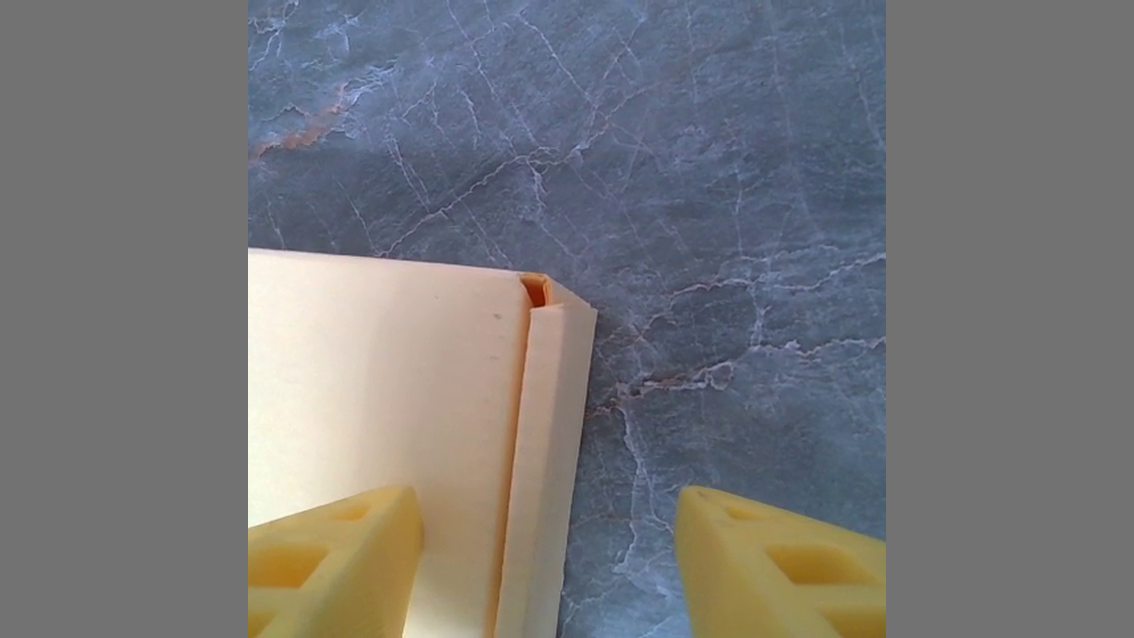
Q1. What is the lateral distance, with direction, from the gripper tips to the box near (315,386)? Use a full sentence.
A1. The horizontal offset in the image from the tool tip to the box near (315,386) is 4.5cm to the left.

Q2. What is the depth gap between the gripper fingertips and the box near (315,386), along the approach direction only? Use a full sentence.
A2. The gripper's remaining advance to be level with the box near (315,386) is 1.6cm.

